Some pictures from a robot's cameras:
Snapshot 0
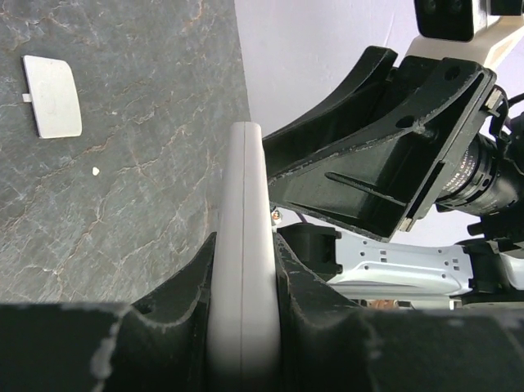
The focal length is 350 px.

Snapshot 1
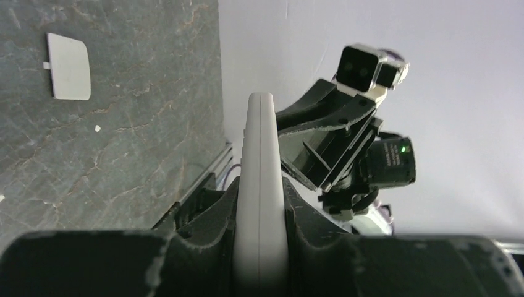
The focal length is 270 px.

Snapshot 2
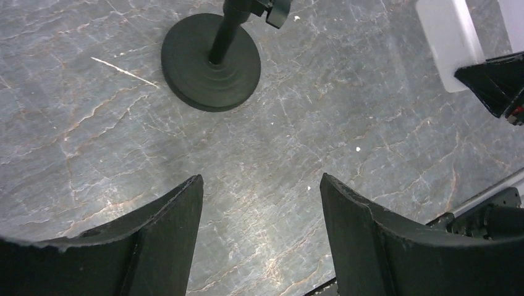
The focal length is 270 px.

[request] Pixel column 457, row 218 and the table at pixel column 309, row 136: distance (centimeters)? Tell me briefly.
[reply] Roughly 30.7 cm.
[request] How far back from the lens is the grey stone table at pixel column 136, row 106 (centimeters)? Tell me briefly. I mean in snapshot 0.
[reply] Approximately 31.3 cm.
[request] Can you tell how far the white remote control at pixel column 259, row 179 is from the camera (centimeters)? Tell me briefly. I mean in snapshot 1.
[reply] Somewhere near 10.0 cm.
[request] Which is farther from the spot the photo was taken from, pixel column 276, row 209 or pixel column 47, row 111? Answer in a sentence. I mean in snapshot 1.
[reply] I think pixel column 47, row 111.
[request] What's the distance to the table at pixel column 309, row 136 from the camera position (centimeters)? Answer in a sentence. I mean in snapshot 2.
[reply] The camera is 35.4 cm from the table at pixel column 309, row 136.
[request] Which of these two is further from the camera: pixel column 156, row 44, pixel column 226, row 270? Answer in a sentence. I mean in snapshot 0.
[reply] My answer is pixel column 156, row 44.
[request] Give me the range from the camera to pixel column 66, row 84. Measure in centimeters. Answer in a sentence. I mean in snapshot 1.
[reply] It's about 21.1 cm away.
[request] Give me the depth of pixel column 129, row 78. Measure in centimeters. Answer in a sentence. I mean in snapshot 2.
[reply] I'd estimate 28.1 cm.
